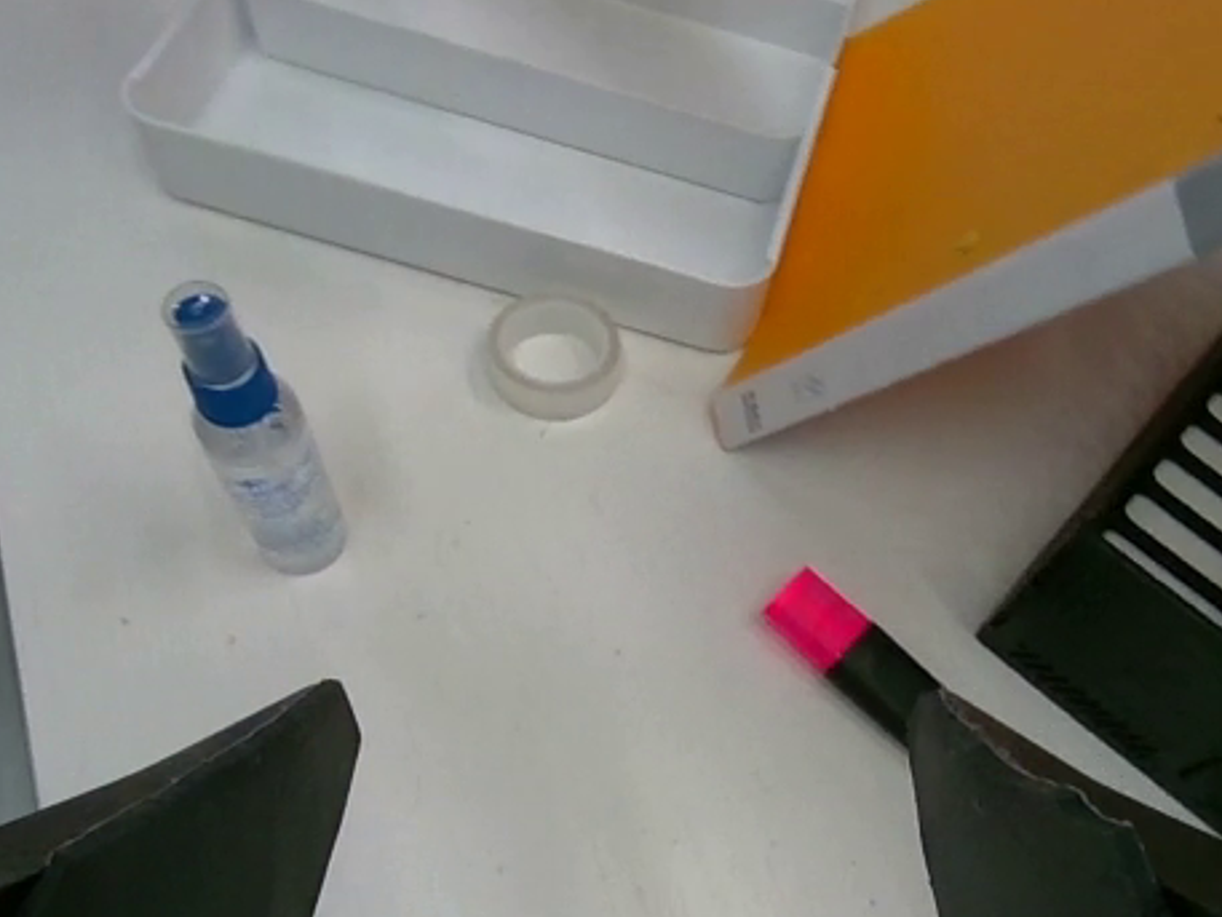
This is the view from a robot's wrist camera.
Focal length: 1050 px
How wide is the tape roll at 533,316 from the gripper's point of view? Tell me briefly.
Answer:
The width of the tape roll at 533,316 is 2.0 inches.
Camera distance of the tape roll at 533,316? Tell me briefly.
Answer:
From the lens, the tape roll at 533,316 is about 16.6 inches away.
